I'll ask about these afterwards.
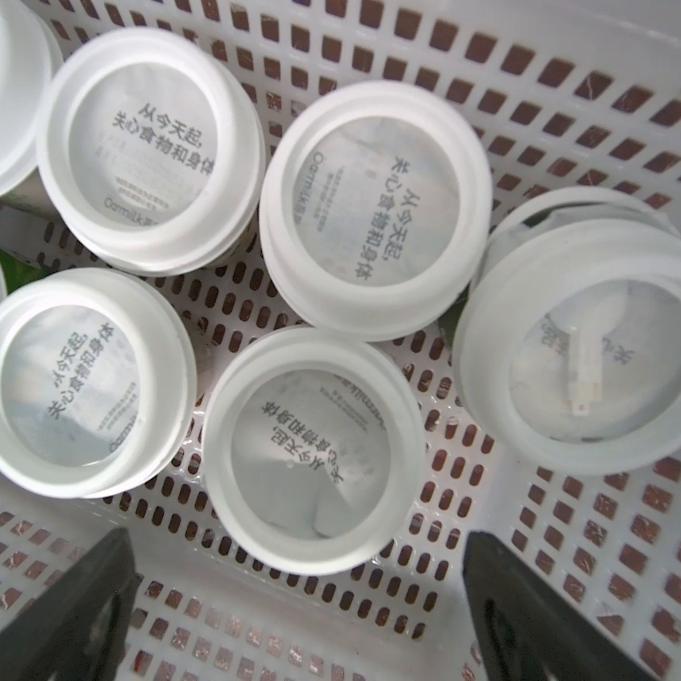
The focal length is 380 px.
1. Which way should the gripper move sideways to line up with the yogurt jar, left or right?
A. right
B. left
B.
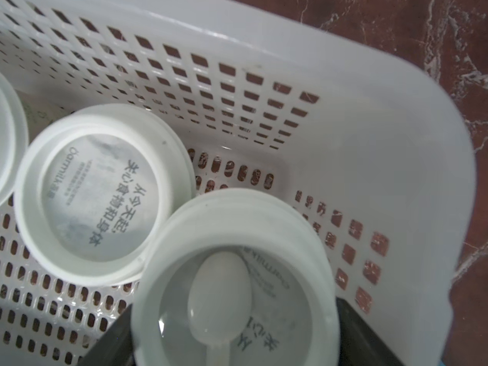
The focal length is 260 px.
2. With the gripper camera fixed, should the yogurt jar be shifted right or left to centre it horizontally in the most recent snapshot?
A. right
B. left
A.
